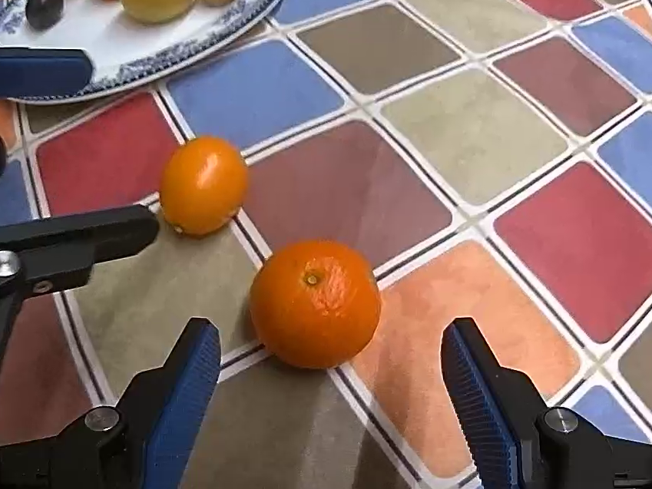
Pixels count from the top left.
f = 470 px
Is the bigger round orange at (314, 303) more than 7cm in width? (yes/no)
no
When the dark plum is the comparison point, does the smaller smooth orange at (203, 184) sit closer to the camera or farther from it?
closer
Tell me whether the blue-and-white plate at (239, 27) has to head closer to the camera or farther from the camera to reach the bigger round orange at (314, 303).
closer
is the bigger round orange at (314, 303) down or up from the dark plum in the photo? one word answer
down
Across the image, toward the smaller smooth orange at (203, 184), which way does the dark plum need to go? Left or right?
right
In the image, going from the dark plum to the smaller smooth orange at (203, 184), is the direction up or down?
down
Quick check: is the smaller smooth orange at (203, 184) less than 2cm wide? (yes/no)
no
